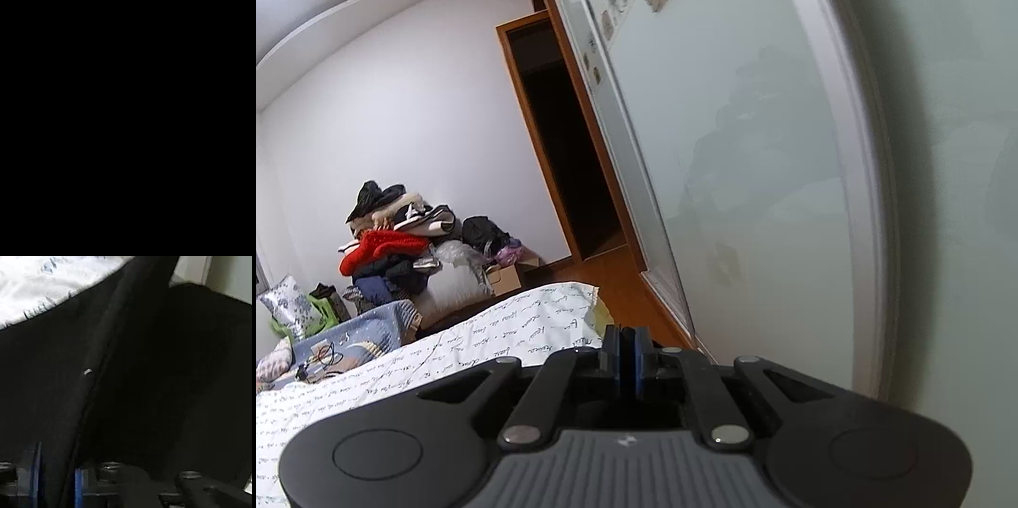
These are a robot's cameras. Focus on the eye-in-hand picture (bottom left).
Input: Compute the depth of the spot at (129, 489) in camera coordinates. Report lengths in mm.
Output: Approximately 89 mm
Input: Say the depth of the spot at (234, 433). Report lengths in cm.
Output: Approximately 20.1 cm
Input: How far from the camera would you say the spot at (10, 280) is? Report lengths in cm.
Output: Approximately 29.9 cm
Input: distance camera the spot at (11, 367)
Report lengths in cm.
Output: Approximately 20.6 cm
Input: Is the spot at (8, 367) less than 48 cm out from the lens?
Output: Yes
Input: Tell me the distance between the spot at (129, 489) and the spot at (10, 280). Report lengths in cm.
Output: Approximately 26.1 cm
